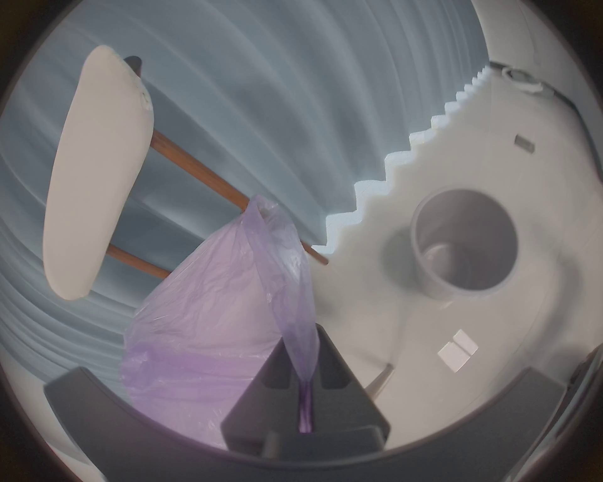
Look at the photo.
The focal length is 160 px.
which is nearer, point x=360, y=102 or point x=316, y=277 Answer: Point x=360, y=102 is closer to the camera.
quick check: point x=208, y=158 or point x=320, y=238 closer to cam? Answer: Point x=208, y=158.
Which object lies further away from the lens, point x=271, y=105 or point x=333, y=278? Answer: That's point x=333, y=278.
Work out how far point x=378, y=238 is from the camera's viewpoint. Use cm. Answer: Estimated at 55.0 cm.
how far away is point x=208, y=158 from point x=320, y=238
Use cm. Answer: Roughly 43.5 cm in a straight line.
